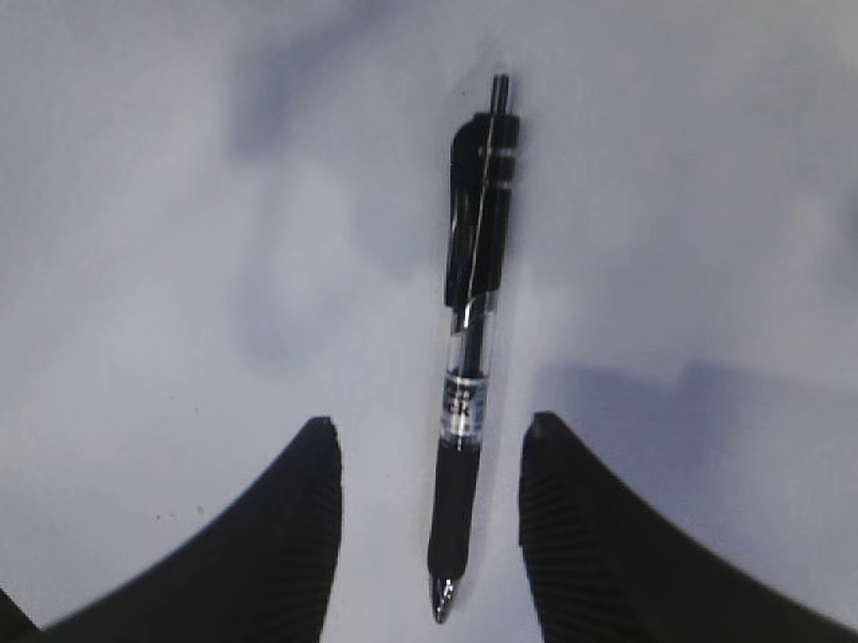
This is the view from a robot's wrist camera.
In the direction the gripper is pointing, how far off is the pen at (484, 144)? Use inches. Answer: roughly 2.4 inches
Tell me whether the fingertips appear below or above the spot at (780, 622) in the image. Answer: above
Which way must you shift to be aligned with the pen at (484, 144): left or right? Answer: right
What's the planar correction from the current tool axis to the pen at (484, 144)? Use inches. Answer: 0.6 inches right; 1.6 inches up
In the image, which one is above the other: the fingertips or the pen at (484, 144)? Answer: the pen at (484, 144)
